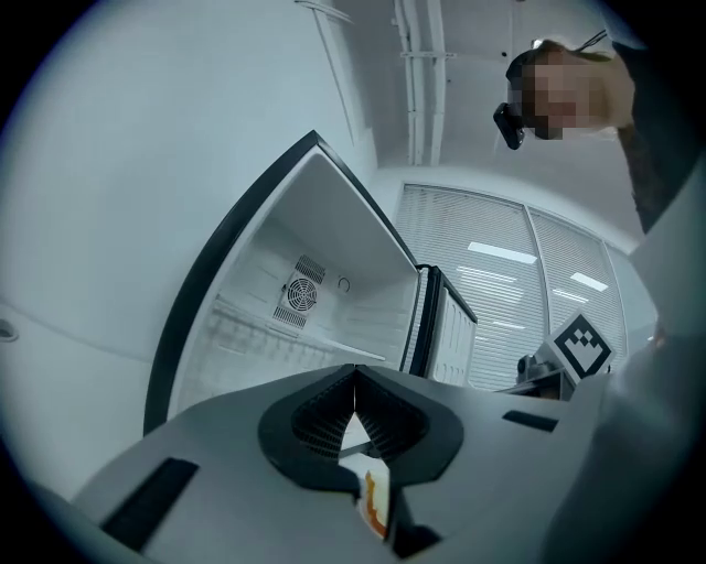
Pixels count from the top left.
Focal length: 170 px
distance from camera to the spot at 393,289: 46 cm
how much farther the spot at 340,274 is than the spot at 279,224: 14 cm
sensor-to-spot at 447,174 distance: 126 cm
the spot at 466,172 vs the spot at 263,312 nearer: The spot at 263,312
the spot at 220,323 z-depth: 27 cm
